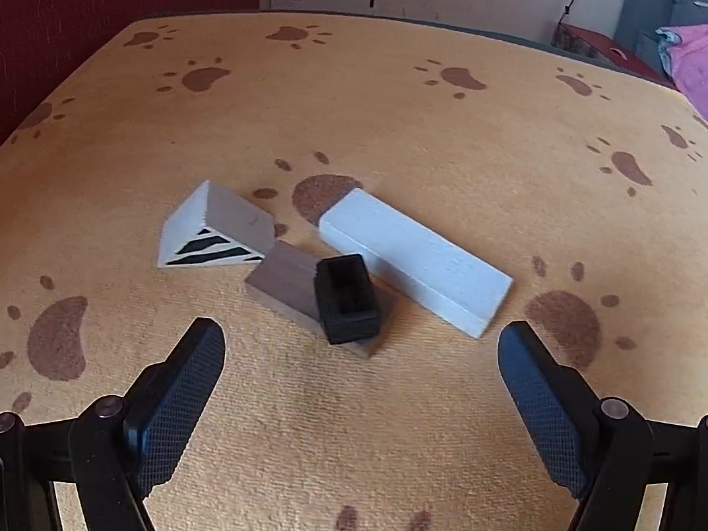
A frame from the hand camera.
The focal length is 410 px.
Longest visible extent of the long white block at (422,264), in inches?
Answer:
I'd guess 3.5 inches.
How wide is the small black box from the gripper's point of view, in inches?
Answer:
roughly 0.8 inches
Give an estimate of the overall length of the small black box. Measure in inches.
Answer:
It measures roughly 1.2 inches.
Of the two, the long white block at (422,264) and the small black box, which is closest to the camera?
Answer:
The small black box, it seems.
